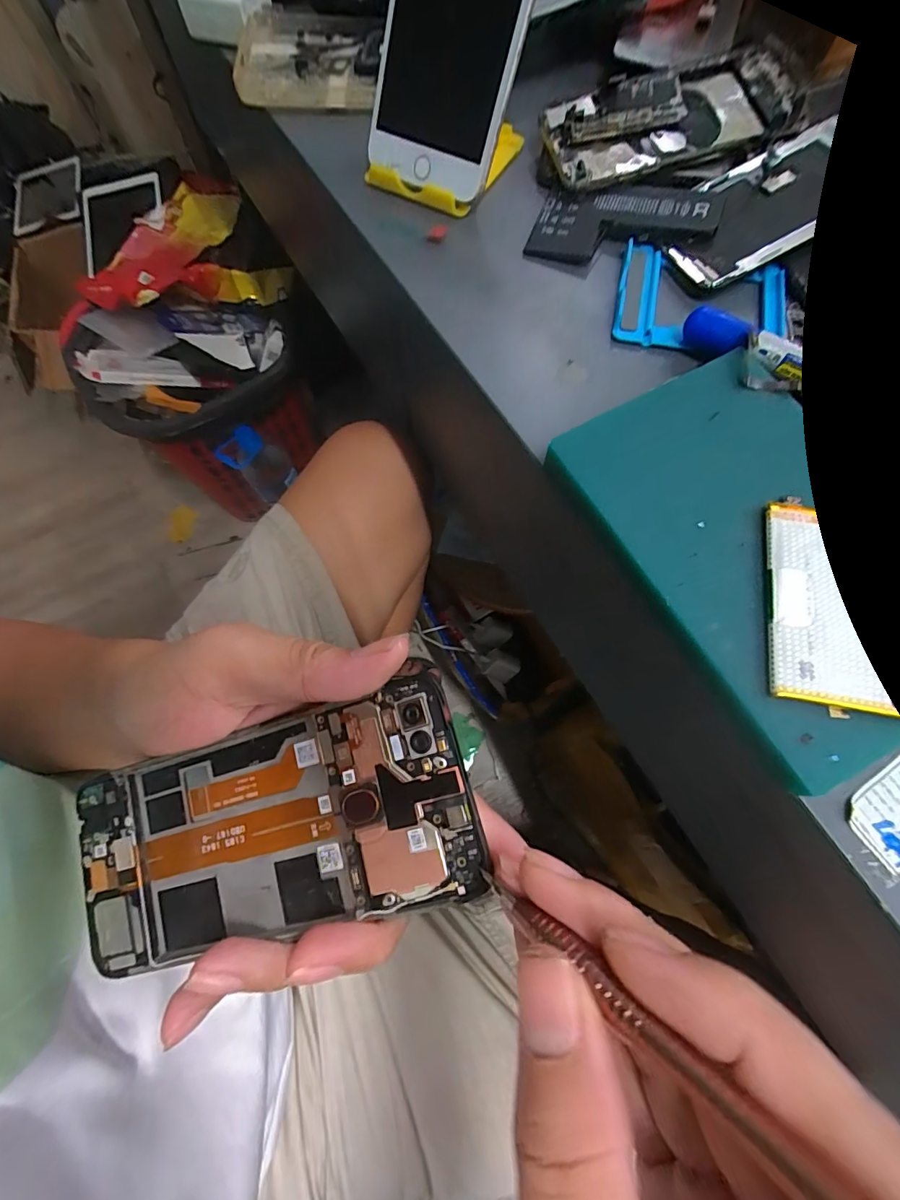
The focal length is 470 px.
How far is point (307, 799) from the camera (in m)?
0.16
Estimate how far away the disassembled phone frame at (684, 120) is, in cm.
26.7
